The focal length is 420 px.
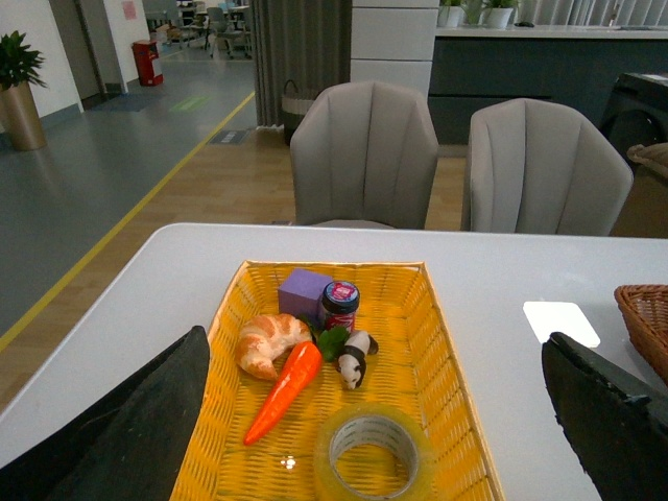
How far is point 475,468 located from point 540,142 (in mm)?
967

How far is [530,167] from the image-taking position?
3.624 feet

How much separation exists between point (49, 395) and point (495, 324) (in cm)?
60.5

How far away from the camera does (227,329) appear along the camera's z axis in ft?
1.709

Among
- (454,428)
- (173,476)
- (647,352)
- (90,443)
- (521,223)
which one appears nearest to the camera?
(90,443)

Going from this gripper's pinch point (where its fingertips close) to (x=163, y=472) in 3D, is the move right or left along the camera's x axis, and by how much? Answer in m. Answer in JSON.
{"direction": "left", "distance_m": 0.042}

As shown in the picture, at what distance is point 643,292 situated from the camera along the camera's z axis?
594 millimetres

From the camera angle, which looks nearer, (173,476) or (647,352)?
(173,476)

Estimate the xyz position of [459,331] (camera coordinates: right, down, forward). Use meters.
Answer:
(0.184, 0.109, 0.604)

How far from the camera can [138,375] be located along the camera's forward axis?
3.15 inches

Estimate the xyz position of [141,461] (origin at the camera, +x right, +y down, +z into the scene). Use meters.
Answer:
(-0.034, 0.036, 0.073)

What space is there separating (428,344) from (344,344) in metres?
0.106

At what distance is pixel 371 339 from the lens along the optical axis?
52.9 centimetres

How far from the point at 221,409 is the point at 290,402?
0.075m

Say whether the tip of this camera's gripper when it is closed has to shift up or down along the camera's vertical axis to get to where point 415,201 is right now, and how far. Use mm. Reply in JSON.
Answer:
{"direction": "up", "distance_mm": 183}

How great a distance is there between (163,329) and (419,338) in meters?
0.367

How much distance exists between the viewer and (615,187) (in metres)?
1.034

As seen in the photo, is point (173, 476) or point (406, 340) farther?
point (406, 340)

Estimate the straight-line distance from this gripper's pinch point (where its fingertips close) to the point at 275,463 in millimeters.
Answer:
375

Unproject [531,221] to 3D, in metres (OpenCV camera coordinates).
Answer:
(0.548, -0.096, 1.145)

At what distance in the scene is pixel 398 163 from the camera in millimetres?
1241

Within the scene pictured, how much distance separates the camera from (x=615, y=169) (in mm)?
1031

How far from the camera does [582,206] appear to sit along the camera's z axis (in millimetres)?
1088

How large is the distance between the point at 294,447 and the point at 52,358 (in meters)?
0.368

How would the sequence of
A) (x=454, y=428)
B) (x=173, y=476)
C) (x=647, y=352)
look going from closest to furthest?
(x=173, y=476) → (x=454, y=428) → (x=647, y=352)

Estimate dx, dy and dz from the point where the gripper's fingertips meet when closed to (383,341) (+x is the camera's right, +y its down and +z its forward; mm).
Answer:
(59, 95, 465)

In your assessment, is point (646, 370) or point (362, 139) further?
point (362, 139)
